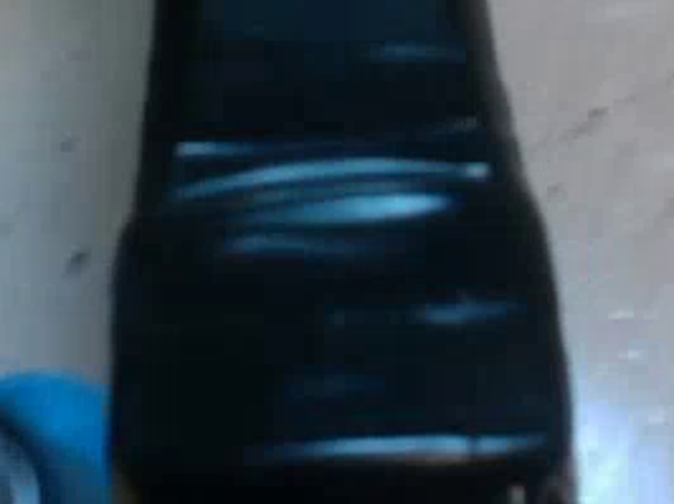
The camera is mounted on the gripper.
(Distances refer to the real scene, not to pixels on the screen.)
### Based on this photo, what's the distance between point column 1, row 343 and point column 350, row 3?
The distance is about 14.6 centimetres.

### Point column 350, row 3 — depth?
It's roughly 9.5 centimetres from the lens.

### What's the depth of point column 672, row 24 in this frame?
Depth: 24.5 centimetres.

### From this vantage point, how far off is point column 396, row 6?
9.5 centimetres.

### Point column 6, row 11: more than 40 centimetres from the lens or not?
no

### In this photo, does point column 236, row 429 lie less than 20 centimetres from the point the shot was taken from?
yes

